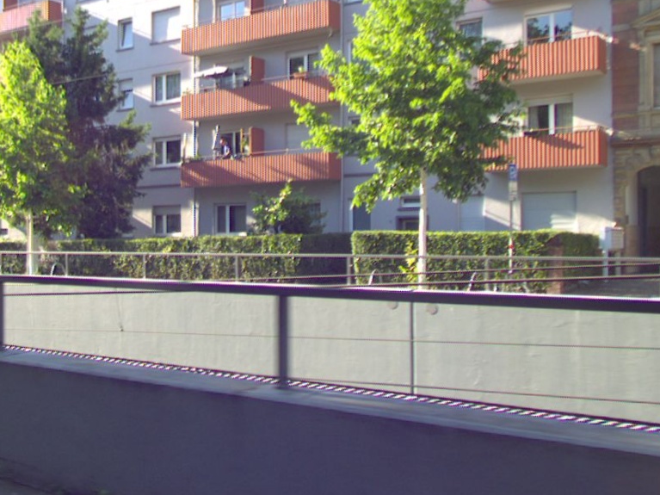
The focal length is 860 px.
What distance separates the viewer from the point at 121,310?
14.7 m

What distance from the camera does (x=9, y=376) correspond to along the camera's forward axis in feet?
53.6

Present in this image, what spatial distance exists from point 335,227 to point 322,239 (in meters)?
4.98

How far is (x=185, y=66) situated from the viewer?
37852 mm

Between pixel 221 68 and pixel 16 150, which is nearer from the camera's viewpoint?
pixel 16 150

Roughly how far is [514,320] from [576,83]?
20.2m

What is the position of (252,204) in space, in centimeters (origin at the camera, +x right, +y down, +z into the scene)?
(-332, -175, 3622)

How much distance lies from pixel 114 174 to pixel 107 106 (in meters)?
3.24

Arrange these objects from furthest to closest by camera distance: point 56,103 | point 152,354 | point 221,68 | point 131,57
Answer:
point 131,57
point 221,68
point 56,103
point 152,354

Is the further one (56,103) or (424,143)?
(56,103)

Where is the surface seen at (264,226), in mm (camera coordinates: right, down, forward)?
(-2299, -685, 29753)

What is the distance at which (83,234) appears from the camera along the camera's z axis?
1449 inches

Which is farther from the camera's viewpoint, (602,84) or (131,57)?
(131,57)

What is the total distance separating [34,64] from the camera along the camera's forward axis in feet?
97.8

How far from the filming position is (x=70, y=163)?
33.7 m

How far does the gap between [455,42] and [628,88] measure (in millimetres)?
8828

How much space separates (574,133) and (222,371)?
18.5 metres

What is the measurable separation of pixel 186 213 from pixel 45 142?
364 inches

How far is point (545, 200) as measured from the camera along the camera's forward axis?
3048 centimetres

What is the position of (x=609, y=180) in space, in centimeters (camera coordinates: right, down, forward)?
(858, -208, 2939)

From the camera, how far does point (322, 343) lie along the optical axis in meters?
12.7

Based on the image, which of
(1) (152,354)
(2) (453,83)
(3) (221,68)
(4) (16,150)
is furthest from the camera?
(3) (221,68)

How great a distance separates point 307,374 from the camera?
1285 cm
